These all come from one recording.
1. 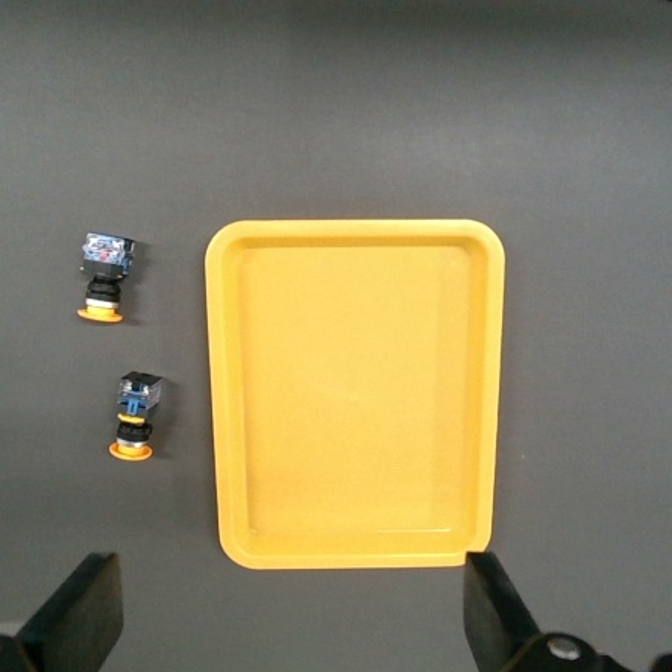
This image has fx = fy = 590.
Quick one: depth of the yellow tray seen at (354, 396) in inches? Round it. 22
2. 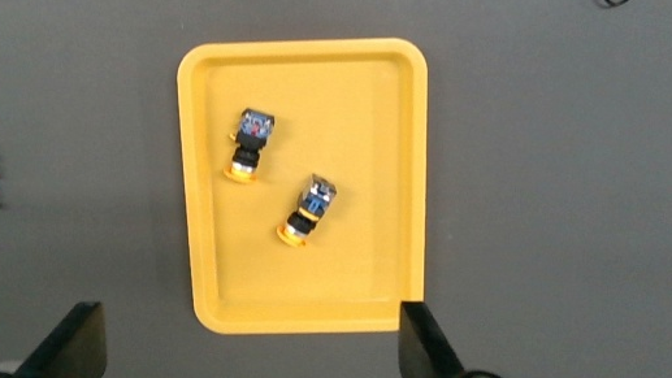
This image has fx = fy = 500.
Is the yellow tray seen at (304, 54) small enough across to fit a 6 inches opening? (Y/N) N
